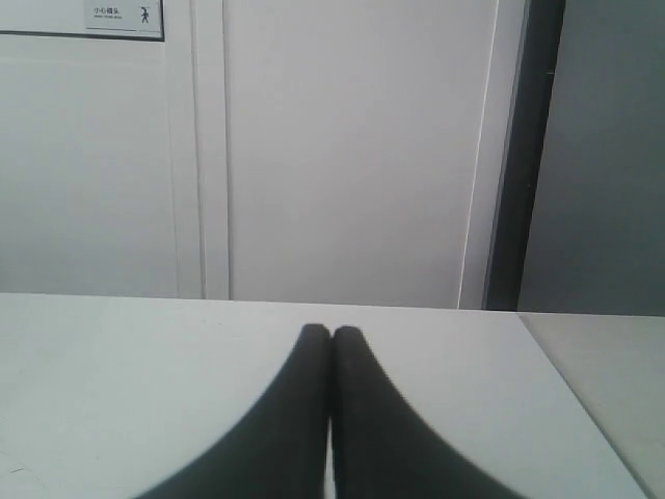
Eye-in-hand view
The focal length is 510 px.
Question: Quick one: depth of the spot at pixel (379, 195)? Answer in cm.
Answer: around 114.5 centimetres

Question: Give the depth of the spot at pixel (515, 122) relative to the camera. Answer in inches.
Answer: around 41.4 inches

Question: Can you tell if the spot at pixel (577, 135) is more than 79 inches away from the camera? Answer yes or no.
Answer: no

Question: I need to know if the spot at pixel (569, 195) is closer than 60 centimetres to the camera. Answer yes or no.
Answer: no

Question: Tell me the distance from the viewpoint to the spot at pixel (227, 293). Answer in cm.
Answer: around 122.9 centimetres

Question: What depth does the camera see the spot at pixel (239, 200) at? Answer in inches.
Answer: around 45.9 inches

